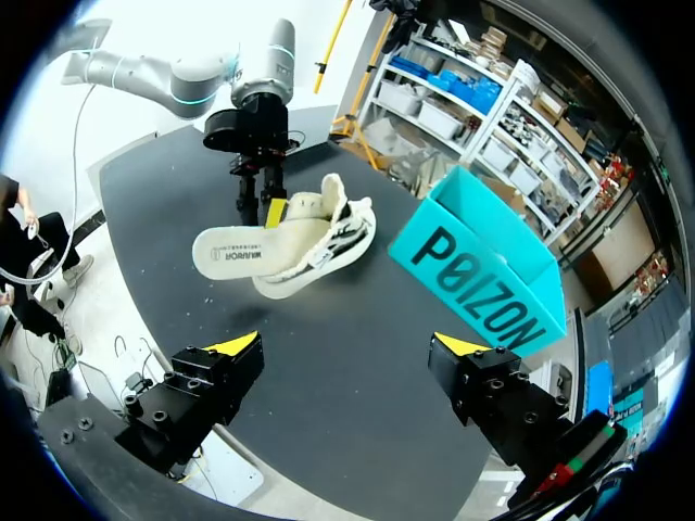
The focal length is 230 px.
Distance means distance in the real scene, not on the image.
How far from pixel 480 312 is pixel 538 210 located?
2.045 meters

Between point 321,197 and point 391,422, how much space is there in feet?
1.200

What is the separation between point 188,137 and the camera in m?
0.505

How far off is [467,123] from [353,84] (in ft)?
3.932

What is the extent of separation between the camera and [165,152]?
0.441 metres

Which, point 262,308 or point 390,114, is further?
point 390,114

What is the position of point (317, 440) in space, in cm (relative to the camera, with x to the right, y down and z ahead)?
(-4.0, 23.6, 22.6)

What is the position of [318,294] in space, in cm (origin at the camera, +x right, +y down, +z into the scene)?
(-4.7, 5.8, 35.8)

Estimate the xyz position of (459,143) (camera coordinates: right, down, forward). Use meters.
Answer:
(1.100, -1.127, 1.872)

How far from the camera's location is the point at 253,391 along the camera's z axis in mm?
241

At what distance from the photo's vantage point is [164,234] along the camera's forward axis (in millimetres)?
317

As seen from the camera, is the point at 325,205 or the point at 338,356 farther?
the point at 325,205

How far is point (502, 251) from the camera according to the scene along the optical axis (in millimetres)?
543

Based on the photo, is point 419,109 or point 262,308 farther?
point 419,109

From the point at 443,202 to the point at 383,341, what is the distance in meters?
0.435

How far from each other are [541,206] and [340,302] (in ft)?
7.574

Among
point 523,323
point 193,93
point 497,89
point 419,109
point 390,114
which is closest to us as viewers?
point 193,93

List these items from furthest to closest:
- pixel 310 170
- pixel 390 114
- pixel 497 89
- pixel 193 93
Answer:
pixel 390 114 → pixel 497 89 → pixel 310 170 → pixel 193 93

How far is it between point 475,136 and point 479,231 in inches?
67.15

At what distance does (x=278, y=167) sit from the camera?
0.272 meters

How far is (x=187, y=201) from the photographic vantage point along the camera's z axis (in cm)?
37.6

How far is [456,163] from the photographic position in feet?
6.034

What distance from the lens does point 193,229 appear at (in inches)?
13.64
